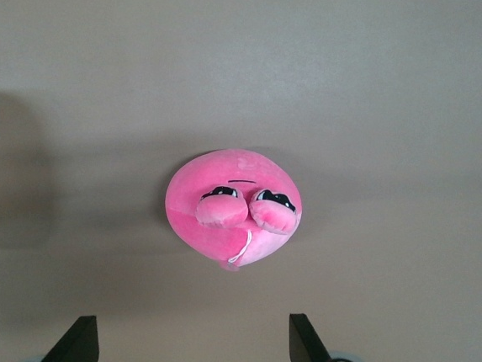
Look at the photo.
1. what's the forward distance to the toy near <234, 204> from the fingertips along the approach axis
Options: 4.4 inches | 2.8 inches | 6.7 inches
6.7 inches
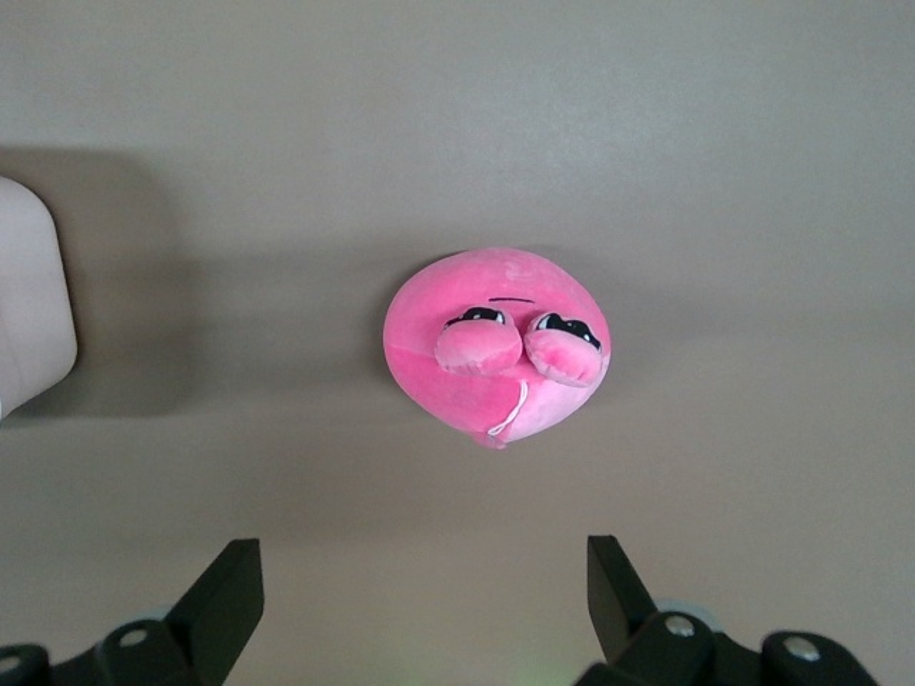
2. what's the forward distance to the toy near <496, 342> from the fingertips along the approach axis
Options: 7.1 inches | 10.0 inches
7.1 inches
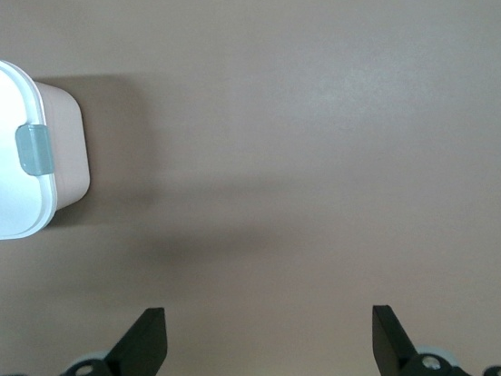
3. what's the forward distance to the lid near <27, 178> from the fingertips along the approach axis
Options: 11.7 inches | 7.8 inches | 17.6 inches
11.7 inches
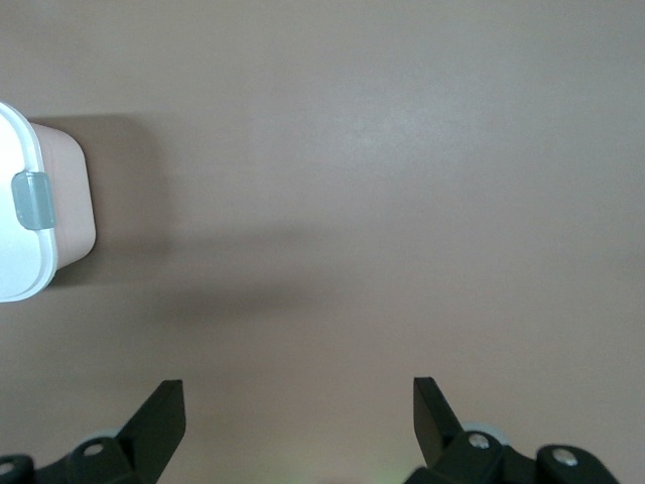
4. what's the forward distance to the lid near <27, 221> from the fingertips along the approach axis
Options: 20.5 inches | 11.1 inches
11.1 inches
